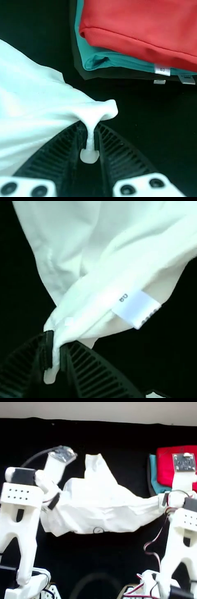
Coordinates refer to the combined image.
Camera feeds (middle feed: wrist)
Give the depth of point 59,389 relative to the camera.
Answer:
24.6 centimeters
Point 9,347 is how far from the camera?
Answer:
23.0 centimeters
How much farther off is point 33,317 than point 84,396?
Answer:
13.3 centimeters
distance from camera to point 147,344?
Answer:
23.4 centimeters
